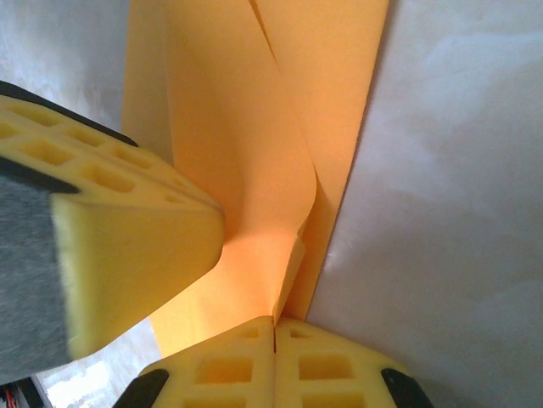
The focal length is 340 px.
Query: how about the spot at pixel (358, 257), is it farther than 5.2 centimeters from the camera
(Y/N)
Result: Y
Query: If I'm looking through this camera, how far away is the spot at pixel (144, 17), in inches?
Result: about 4.3 inches
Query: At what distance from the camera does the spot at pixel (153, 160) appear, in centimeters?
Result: about 9.5 centimeters
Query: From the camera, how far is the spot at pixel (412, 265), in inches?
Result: about 2.6 inches
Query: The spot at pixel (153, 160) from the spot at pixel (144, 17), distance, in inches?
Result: about 2.0 inches
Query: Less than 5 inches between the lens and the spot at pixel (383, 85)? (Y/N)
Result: Y
